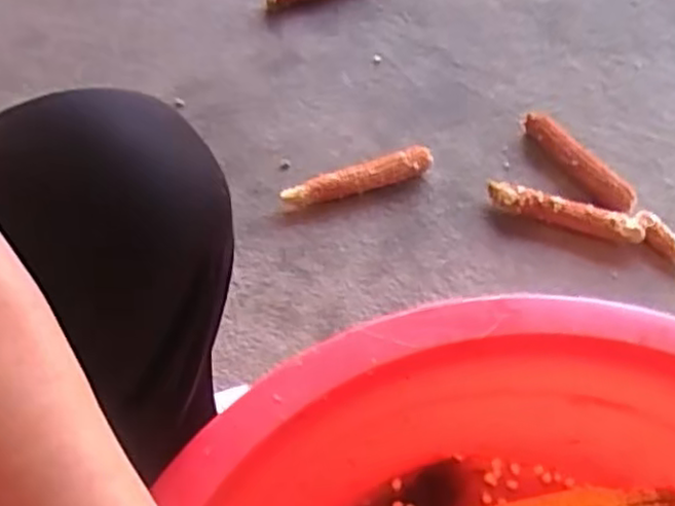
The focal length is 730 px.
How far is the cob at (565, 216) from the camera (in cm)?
83.3
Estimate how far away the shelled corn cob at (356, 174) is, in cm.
83.4
